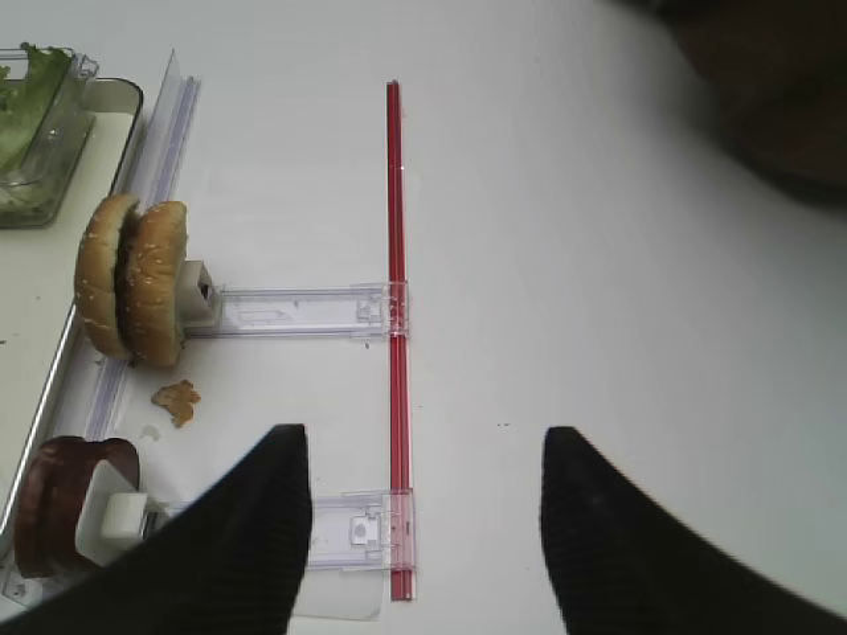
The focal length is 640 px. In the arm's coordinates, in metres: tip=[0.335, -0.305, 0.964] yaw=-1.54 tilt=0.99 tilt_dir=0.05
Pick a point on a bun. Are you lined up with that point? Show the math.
Bun: at (101, 257)
Going straight down, the gripper lands: below the picture
Offset right in the picture ≈ -0.157 m
Offset up in the picture ≈ 0.154 m
Picture right, in the arm's axes = (cos(yaw), sin(yaw)) = (cos(-1.54), sin(-1.54)) = (0.031, -1.000)
Picture up, in the arm's axes = (-sin(yaw), cos(yaw)) = (1.000, 0.031)
Move = offset right × picture right + offset up × picture up = -0.157 × (0.031, -1.000) + 0.154 × (1.000, 0.031) = (0.149, 0.162) m
New position = tip + move = (0.335, -0.305) + (0.149, 0.162) = (0.484, -0.143) m
Distance to move = √(0.149² + 0.162²) = 0.220 m
Lined up (within 0.02 m)? 0.220 ≥ 0.02, so no
